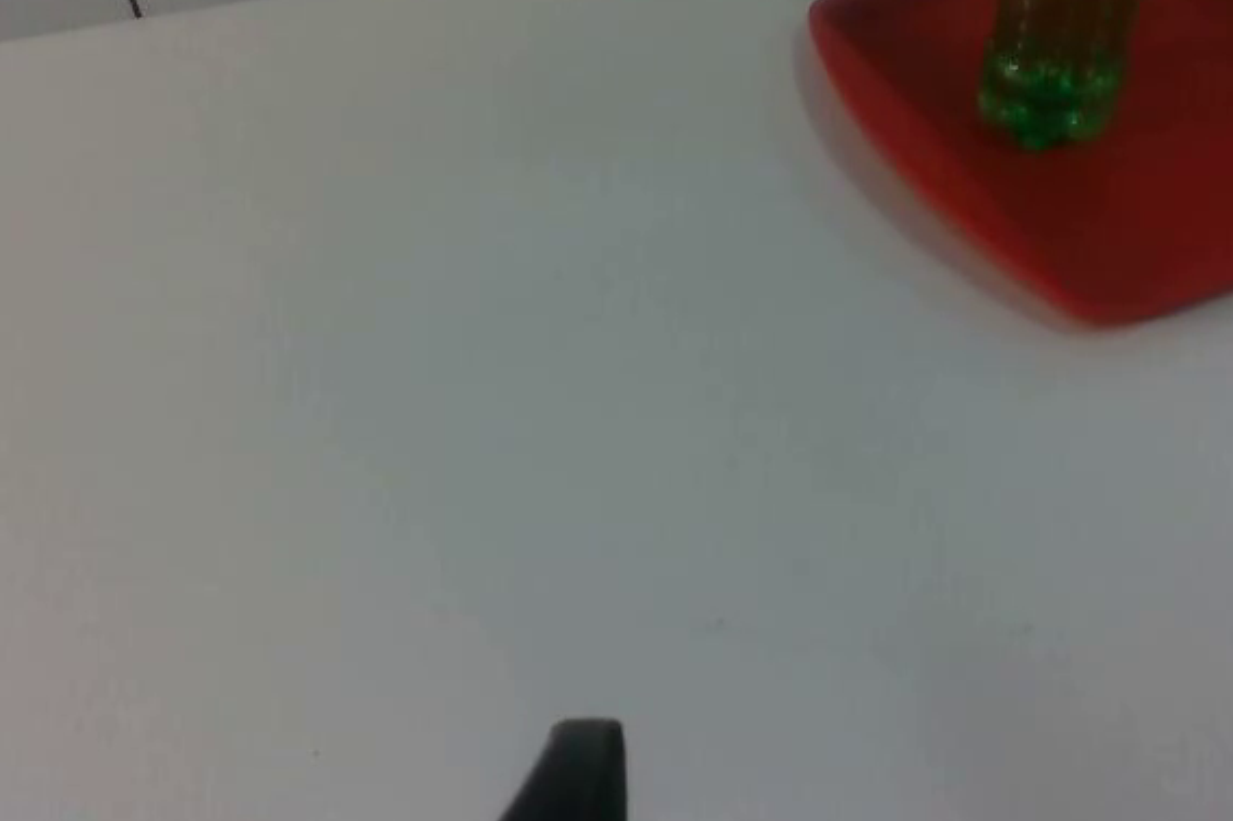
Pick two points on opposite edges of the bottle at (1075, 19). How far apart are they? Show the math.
Physical size ≈ 5.5 cm
Opposite edges: (1000, 7), (1130, 28)
Size in pixels = √((1130 − 1000)² + (28 − 7)²) = 132 px
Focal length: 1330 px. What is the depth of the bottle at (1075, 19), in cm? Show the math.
Distance from the camera = focal length × physical size / size in pixels = 1330 × 5.5 / 132 = 55.4 cm
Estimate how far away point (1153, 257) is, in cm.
56.8
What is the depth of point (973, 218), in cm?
56.1
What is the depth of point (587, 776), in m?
0.10
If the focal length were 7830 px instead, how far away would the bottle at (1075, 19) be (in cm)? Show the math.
Distance from the camera = focal length × physical size / size in pixels = 7830 × 5.5 / 132 = 326.2 cm
